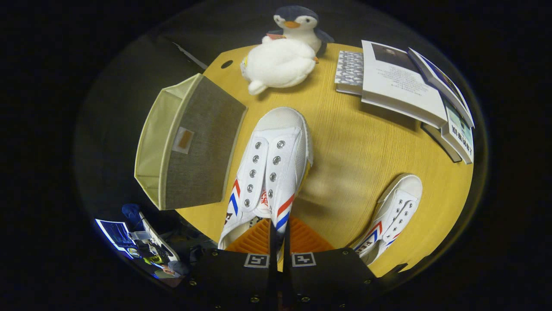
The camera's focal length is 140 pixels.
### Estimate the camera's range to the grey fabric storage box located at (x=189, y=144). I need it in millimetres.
I'd estimate 191 mm.

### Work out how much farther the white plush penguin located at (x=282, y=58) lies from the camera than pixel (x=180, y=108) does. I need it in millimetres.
My estimate is 47 mm.

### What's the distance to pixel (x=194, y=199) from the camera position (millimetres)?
Roughly 220 mm.

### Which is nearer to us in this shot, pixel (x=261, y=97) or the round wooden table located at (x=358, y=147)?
Going with the round wooden table located at (x=358, y=147).

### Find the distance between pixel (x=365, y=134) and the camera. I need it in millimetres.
I'd estimate 235 mm.

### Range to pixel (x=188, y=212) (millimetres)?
Roughly 346 mm.

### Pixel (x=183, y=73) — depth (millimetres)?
I'd estimate 573 mm.

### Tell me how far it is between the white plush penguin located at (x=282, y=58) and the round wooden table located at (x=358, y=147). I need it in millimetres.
It comes to 243 mm.

